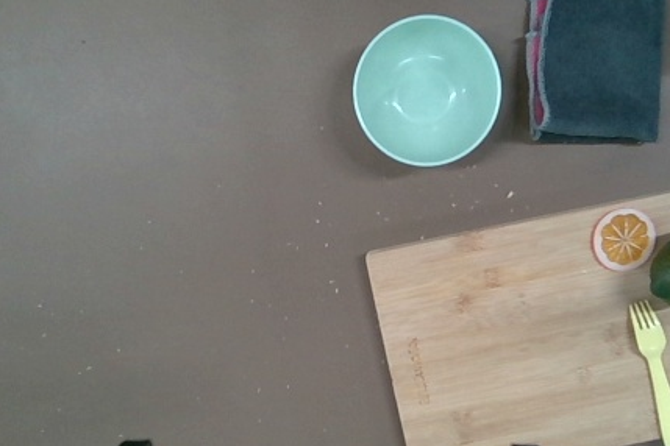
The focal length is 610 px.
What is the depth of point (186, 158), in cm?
55.2
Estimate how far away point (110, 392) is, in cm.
59.2
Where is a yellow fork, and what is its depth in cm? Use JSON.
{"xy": [653, 368], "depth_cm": 56.3}
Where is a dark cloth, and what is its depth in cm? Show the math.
Position in the image: (597, 58)
Opposite edges: (526, 56), (661, 62)
Span in pixels = √((661 − 526)² + (62 − 56)²) = 135 px
True span ≈ 11.8 cm
Depth = focal length × true span / span in pixels = 610 × 11.8 / 135 = 53.3 cm
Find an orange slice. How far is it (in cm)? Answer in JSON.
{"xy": [623, 239], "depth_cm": 54.2}
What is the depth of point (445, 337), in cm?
56.4
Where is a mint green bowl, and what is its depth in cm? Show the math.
Position in the image: (427, 88)
Opposite edges: (427, 14), (427, 166)
Span in pixels = 166 − 14 = 152 px
True span ≈ 12.1 cm
Depth = focal length × true span / span in pixels = 610 × 12.1 / 152 = 48.6 cm
